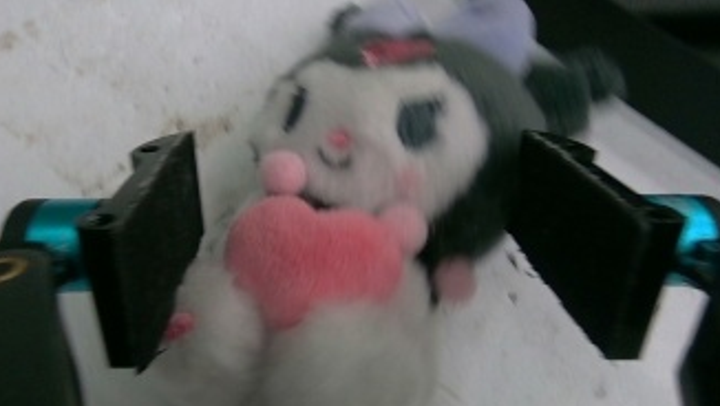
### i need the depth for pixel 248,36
Approx. 6.5 inches.

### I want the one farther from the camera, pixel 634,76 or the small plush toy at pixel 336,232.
Pixel 634,76.

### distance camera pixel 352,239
Approx. 3.0 inches.

